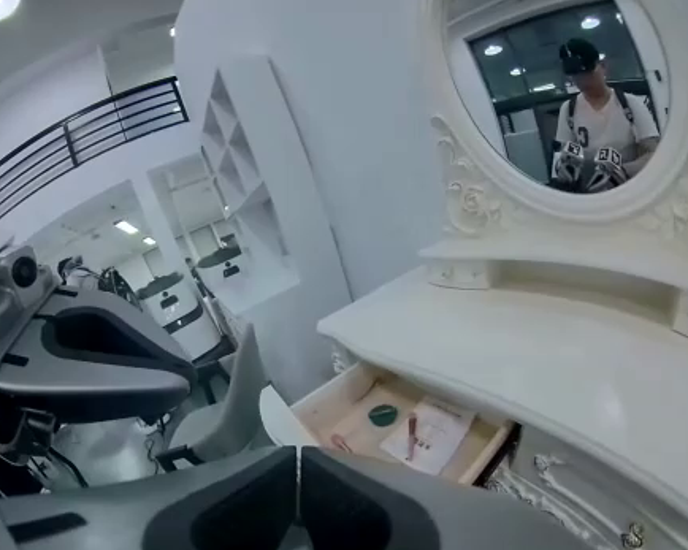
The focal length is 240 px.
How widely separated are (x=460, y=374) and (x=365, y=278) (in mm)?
874

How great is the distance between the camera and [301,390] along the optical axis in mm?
1194

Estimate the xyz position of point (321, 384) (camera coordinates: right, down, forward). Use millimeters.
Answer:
(-120, 621, 1264)

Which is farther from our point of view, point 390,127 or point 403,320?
point 390,127

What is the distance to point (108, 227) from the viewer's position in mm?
2608

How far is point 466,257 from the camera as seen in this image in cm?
53.5

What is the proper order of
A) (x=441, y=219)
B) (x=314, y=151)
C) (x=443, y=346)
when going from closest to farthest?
(x=443, y=346), (x=441, y=219), (x=314, y=151)

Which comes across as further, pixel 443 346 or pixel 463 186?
pixel 463 186

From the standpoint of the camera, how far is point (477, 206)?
0.584 metres

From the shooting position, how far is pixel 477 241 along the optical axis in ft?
1.963

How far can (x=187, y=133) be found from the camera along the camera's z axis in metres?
2.543

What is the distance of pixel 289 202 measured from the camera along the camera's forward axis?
1.113 m

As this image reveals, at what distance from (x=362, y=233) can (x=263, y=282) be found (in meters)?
0.727

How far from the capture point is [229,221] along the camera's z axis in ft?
5.952

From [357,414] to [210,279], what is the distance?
7.254 feet

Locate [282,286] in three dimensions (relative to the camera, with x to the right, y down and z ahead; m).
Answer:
(-0.308, 0.052, 1.193)

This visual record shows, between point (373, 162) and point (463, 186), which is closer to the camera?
point (463, 186)

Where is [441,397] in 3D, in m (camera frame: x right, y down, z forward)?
(0.201, 0.229, 0.425)

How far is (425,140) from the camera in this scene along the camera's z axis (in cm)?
65.9

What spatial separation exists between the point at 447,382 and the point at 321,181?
42.04 inches

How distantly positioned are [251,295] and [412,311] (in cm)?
95.6

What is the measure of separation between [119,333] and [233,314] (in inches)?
39.09

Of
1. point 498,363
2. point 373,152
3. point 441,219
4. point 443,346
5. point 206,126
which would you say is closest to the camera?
point 498,363
